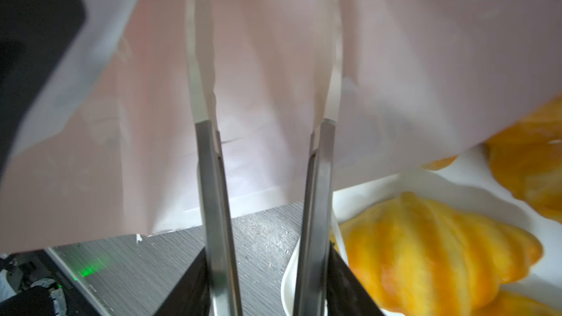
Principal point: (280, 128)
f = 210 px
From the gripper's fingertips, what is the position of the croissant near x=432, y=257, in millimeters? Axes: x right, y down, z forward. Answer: (99, 18, 32)
